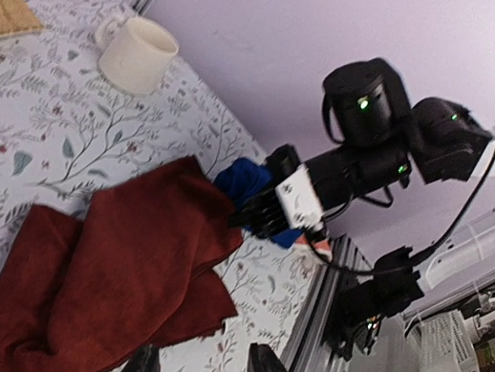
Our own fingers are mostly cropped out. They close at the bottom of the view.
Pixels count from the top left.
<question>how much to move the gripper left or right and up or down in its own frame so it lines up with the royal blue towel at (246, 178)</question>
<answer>5.4 cm right, 7.9 cm down</answer>
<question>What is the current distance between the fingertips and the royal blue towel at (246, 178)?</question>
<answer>roughly 34.6 cm</answer>
